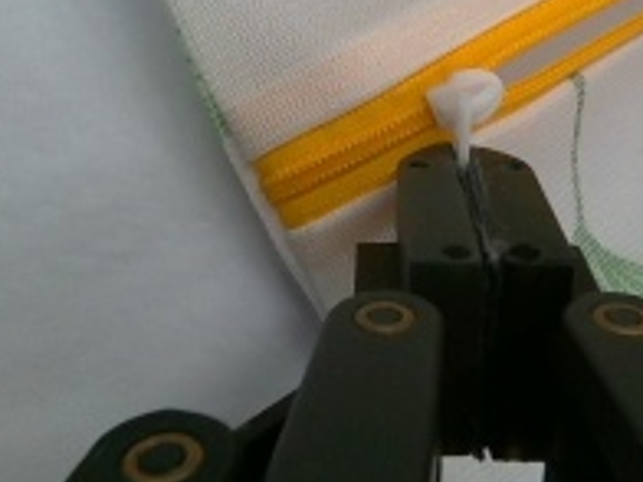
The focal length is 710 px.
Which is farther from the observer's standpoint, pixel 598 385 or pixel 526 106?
pixel 526 106

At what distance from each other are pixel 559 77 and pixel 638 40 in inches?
1.18

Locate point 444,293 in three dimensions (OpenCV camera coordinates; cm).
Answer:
(1.4, 0.6, 8.1)

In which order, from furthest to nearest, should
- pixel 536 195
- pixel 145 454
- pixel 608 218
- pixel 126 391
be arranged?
pixel 608 218
pixel 126 391
pixel 536 195
pixel 145 454

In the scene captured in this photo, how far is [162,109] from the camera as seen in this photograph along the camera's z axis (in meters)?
0.105

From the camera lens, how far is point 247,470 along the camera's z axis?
0.064 m

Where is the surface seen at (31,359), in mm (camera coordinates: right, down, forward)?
(-44, 18, 114)

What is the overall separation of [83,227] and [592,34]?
0.377 feet

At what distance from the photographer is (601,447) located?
6.2cm

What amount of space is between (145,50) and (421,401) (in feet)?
0.228

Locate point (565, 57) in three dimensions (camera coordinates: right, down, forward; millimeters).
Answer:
(54, -40, 150)

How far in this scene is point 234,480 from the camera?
6.1 cm

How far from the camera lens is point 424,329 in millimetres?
72

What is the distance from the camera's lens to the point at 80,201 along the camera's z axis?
11.7 cm

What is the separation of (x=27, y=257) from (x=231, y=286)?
0.031 metres

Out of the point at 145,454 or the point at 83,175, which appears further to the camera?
the point at 83,175

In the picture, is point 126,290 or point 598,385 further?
point 126,290

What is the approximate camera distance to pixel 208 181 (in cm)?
10.5

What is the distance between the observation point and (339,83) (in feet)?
0.382

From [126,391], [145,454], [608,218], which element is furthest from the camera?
[608,218]

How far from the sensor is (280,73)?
0.364 feet

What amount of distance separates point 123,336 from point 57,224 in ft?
0.067
